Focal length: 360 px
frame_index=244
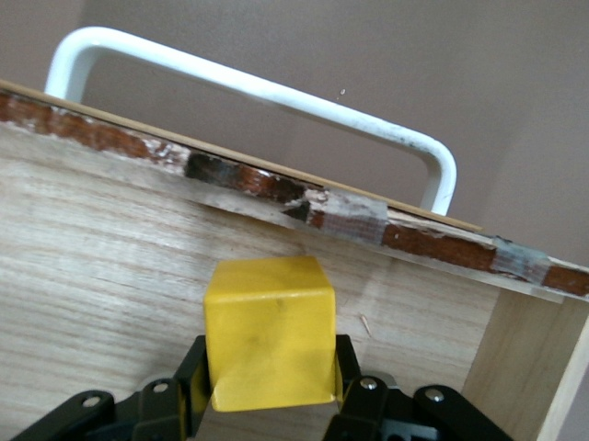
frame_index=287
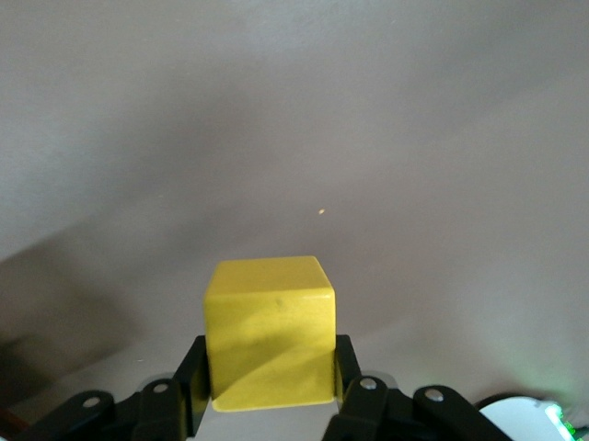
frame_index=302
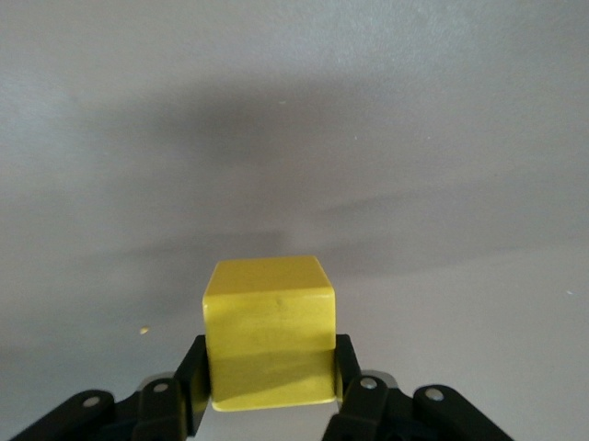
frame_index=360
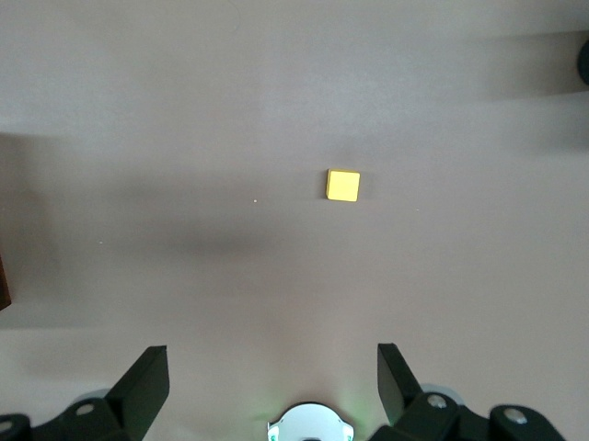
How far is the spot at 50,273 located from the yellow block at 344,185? 61.3 cm.
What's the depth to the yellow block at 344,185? 61.1 cm.
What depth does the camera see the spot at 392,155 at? 64.4 cm.
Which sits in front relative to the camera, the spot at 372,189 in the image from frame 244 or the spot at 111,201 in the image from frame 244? The spot at 111,201 in the image from frame 244.
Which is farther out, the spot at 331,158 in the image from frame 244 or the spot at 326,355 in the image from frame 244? The spot at 331,158 in the image from frame 244.
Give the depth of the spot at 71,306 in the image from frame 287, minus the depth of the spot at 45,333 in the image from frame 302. 14.5 cm.
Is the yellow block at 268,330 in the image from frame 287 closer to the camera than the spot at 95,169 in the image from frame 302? Yes.
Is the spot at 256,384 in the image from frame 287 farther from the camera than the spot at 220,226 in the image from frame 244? No.
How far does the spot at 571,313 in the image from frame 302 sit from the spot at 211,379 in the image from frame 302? 25.2 cm.
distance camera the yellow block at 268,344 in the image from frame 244 13.0 cm.
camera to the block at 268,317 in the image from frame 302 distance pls 12.9 cm.
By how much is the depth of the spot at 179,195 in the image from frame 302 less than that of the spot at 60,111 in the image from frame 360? 40.9 cm.
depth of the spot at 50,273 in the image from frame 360 71.7 cm.
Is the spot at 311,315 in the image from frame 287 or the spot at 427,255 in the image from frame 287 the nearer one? The spot at 311,315 in the image from frame 287.
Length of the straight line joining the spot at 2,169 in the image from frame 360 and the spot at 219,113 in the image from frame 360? 42.8 cm.
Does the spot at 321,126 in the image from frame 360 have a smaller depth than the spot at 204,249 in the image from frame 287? No.
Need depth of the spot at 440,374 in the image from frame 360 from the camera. 75.2 cm.
